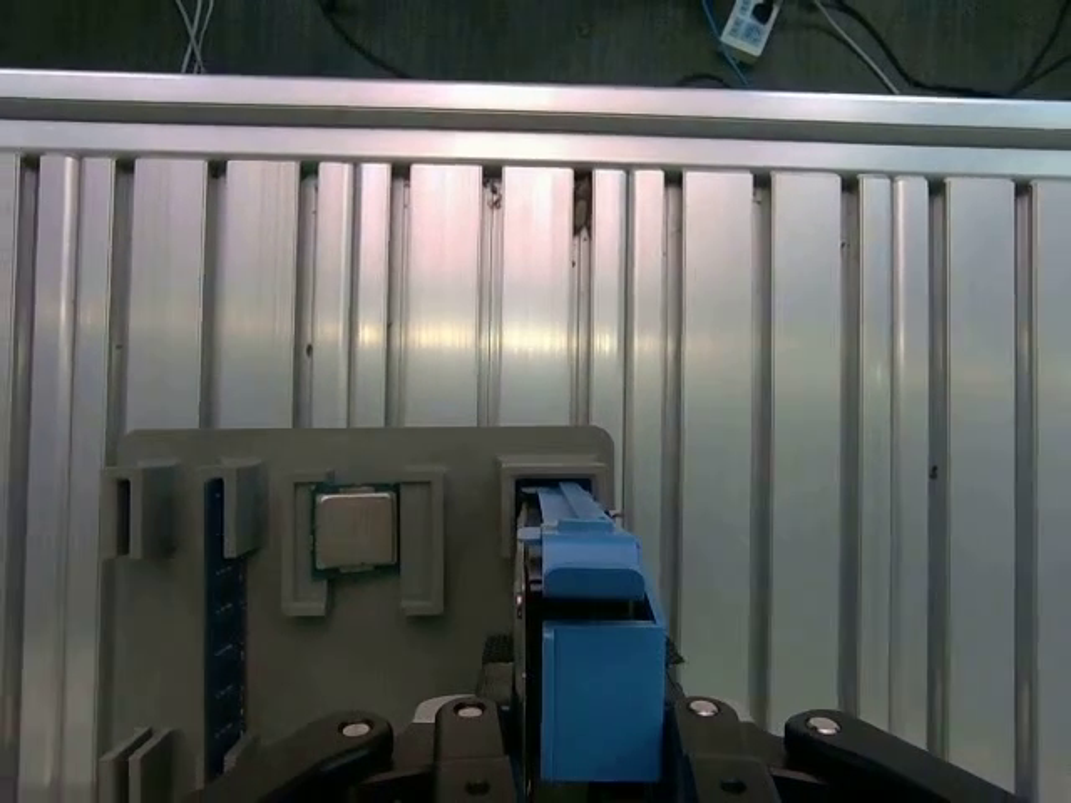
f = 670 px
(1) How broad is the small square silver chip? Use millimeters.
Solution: 32 millimetres
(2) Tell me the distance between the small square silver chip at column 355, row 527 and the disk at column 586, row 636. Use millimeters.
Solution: 172 millimetres
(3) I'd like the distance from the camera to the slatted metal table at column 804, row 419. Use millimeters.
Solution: 292 millimetres
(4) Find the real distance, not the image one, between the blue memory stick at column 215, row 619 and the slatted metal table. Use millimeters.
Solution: 257 millimetres
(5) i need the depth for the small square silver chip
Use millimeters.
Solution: 268 millimetres
